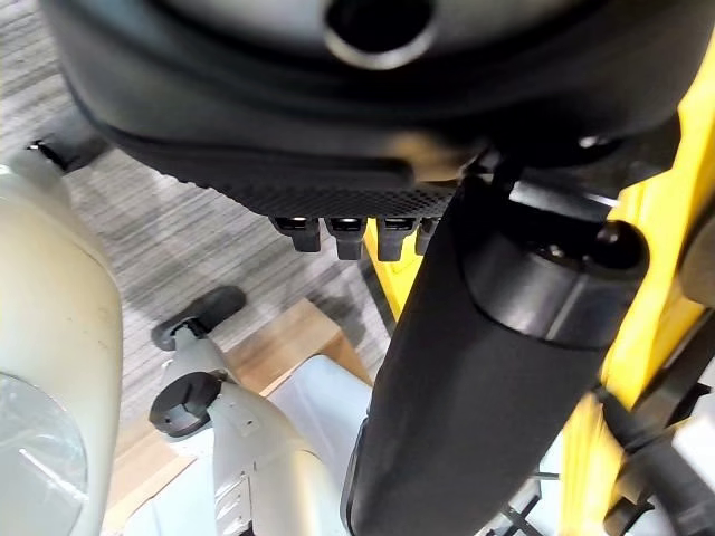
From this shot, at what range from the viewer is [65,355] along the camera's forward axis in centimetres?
13.4

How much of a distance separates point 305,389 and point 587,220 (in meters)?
0.546

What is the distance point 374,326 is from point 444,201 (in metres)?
0.800

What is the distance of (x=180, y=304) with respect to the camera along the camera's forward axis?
1.990ft

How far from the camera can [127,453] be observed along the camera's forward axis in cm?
59.7

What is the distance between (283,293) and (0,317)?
0.577m

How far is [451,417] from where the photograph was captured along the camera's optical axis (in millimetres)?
60

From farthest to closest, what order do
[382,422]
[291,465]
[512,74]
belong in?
[291,465] > [382,422] > [512,74]

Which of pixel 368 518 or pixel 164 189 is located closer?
pixel 368 518

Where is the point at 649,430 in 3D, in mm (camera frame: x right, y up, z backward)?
(256, -138, -312)

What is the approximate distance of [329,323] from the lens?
646 millimetres

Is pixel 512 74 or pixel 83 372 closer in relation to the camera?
pixel 512 74

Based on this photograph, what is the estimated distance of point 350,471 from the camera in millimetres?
94

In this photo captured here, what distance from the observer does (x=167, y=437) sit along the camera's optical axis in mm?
387

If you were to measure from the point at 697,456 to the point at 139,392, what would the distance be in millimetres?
782

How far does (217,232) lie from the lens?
1.967ft

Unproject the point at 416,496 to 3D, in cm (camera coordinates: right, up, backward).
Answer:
(0.9, -4.6, -7.2)

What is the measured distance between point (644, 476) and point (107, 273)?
0.433m

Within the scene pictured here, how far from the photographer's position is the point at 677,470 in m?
0.275

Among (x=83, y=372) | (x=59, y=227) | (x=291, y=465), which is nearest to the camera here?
(x=83, y=372)

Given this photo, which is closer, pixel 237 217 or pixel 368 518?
pixel 368 518

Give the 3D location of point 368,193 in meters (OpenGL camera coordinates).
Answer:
(-0.001, 0.023, -0.087)

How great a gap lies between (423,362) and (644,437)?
0.366 m
